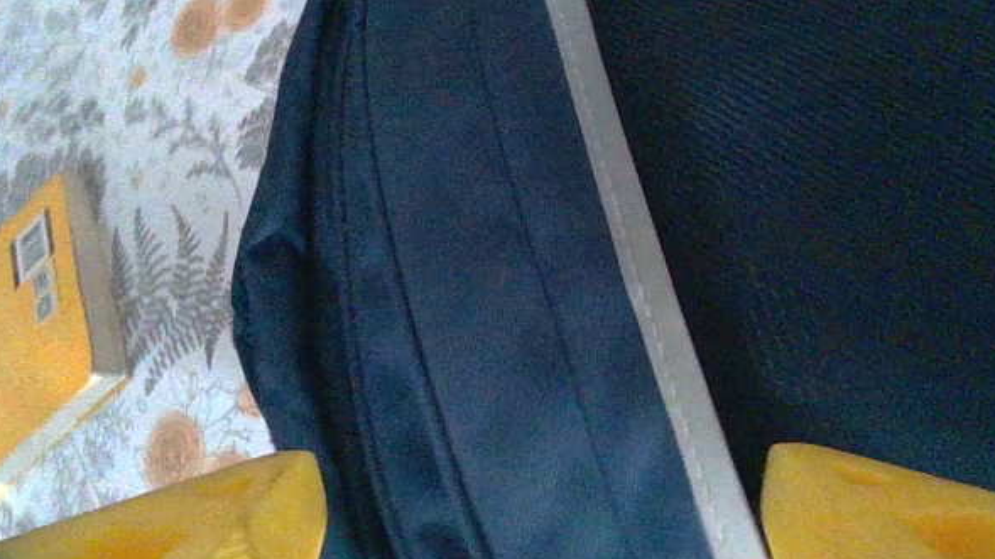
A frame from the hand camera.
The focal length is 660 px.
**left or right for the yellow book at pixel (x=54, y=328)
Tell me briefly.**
That's left.

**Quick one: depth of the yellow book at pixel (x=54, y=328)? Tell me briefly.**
It's 13.7 inches away.

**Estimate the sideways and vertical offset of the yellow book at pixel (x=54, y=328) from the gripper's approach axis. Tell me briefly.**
It's 10.1 inches to the left and 4.9 inches down.

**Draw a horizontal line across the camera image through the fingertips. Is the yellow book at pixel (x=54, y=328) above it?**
Yes.

